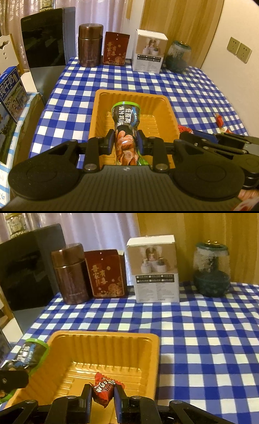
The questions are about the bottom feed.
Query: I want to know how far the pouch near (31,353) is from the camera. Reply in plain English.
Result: Approximately 193 mm.
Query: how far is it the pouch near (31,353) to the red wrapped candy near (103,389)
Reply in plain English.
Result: I get 114 mm.
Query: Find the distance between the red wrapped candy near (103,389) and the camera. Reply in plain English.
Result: The camera is 133 mm from the red wrapped candy near (103,389).
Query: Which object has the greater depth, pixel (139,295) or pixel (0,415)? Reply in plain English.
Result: Pixel (139,295), by depth.
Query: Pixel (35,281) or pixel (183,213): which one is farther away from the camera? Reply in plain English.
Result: That's pixel (35,281).
